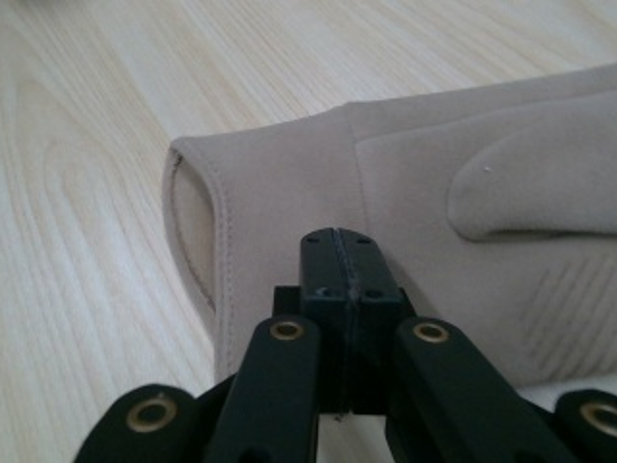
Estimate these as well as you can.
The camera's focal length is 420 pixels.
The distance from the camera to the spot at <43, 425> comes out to 113 millimetres.
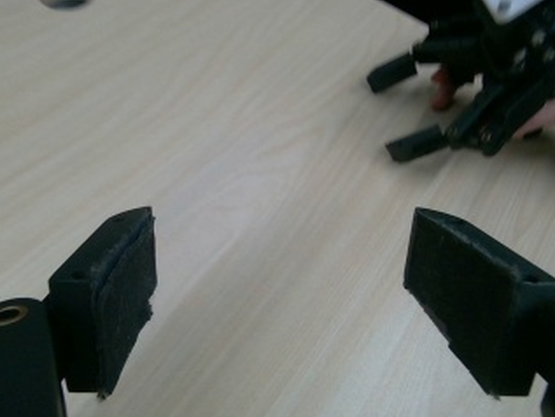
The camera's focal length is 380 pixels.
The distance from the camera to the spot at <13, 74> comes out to 288 millimetres.
